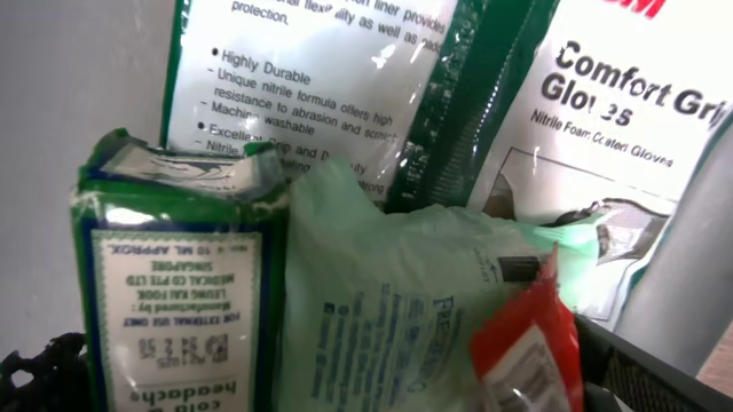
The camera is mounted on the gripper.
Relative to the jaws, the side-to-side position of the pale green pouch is 0.4 cm right.
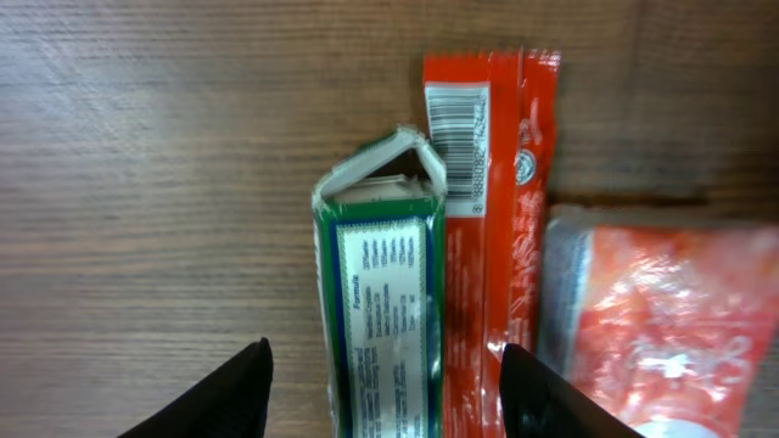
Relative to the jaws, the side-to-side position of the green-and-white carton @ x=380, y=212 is 0.1 cm left.
